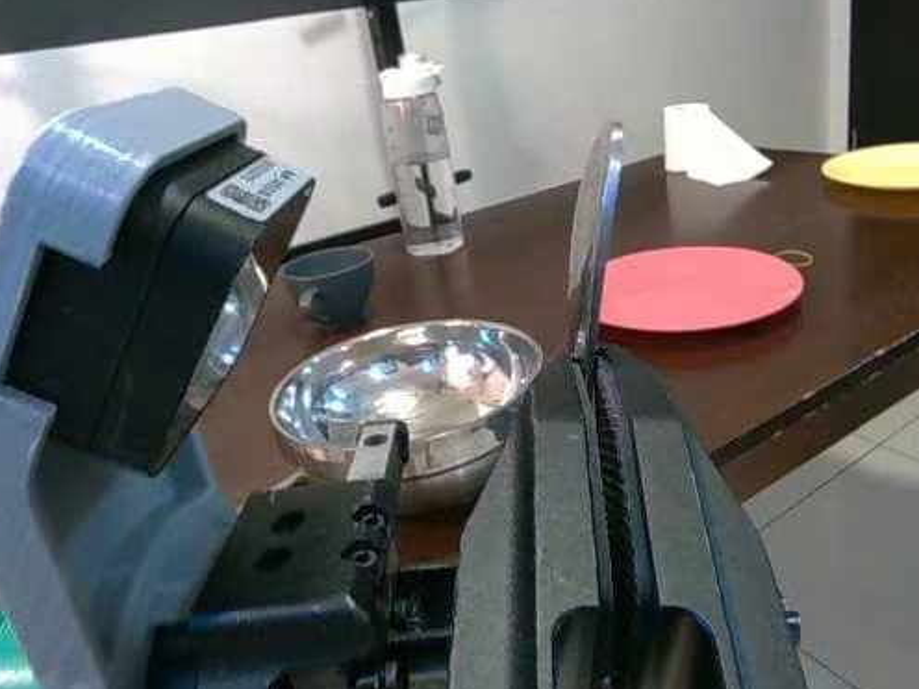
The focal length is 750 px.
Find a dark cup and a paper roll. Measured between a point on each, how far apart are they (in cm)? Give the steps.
Dark cup: pixel (328, 286), depth ≈ 69.0 cm
Paper roll: pixel (704, 141), depth ≈ 102.9 cm
Gap across the image ≈ 48.0 cm
Depth gap = 102.9 − 69.0 = 33.9 cm
Total distance = √(gap across the image² + depth gap²) = √(48.0² + 33.9²) = 58.8 cm
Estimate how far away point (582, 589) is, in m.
0.066
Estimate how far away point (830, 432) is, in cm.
49.7
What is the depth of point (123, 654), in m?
0.116
